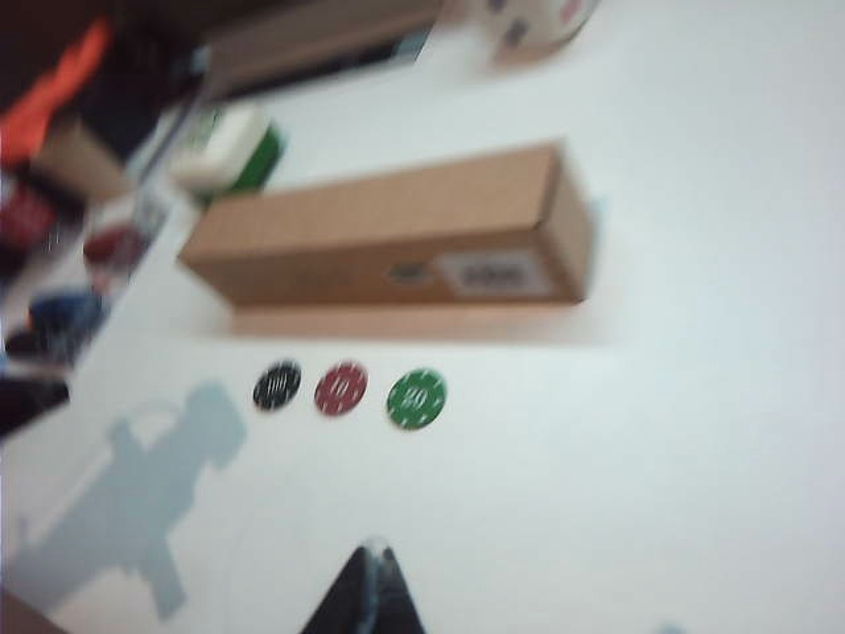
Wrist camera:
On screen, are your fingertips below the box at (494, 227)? Yes.
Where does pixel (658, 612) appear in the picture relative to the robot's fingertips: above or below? In the picture, pixel (658, 612) is below the robot's fingertips.
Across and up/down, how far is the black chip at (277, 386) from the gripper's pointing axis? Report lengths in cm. It's 10.0 cm left and 17.4 cm down in the gripper's frame.
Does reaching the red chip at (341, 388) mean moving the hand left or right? From what I can see, left.
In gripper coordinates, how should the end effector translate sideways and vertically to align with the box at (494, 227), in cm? The in-plane displacement from the gripper axis to the box at (494, 227) amounts to 3.7 cm right and 4.0 cm down.
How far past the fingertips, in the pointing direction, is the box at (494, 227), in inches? The box at (494, 227) is 8.7 in ahead.
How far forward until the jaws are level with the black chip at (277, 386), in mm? Close to 259 mm.
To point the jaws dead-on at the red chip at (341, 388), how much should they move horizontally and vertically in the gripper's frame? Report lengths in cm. In the end effector's frame, pointing the fingers straight at the red chip at (341, 388) calls for a shift of 5.2 cm left and 15.7 cm down.
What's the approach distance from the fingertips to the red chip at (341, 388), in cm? Around 23.7 cm to go.
